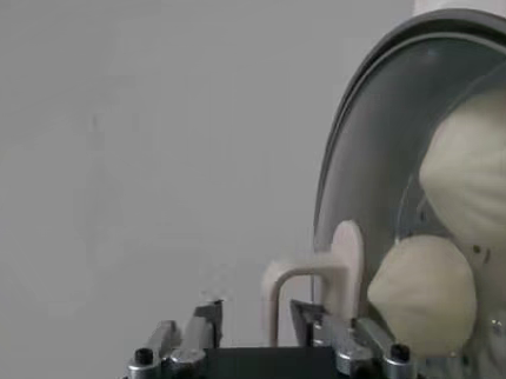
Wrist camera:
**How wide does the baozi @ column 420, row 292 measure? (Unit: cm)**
roughly 6.2 centimeters

